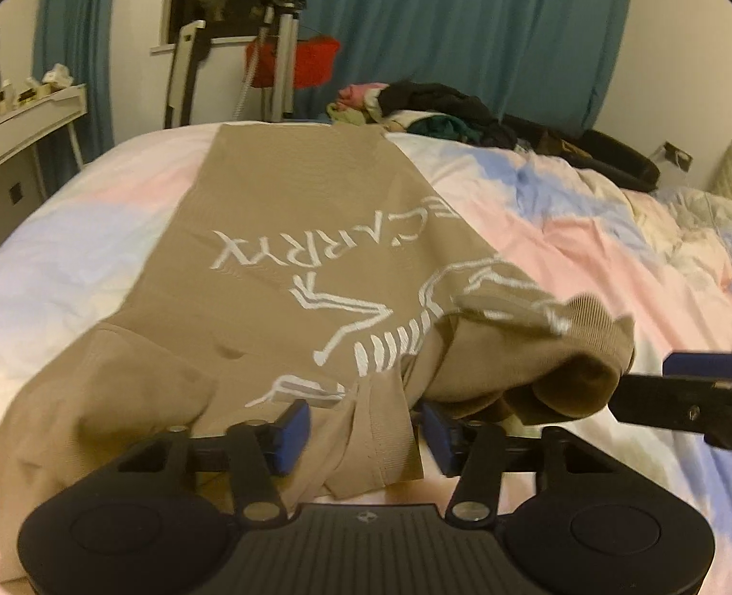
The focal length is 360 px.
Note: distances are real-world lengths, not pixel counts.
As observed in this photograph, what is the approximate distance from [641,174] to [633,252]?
137.5 centimetres

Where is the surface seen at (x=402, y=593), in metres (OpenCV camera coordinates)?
(0.005, 0.044, 0.040)

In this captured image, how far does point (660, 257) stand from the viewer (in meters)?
0.533

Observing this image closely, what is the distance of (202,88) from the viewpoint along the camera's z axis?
4.865 feet

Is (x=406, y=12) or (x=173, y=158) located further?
(x=406, y=12)

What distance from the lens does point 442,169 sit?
0.586m

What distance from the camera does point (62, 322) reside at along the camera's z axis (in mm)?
224

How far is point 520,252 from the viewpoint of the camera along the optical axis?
43.4 centimetres

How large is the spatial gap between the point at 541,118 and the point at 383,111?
111.6cm

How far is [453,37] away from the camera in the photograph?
1.378m

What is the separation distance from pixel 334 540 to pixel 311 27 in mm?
1809

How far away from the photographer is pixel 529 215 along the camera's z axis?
525 millimetres

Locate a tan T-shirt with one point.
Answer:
(287, 237)

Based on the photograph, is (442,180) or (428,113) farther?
(428,113)

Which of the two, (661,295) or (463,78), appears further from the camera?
(463,78)

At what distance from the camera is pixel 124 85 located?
1.365 m

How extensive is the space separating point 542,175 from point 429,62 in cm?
118.1

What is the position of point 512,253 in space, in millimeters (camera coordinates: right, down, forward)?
(185, -58, 429)
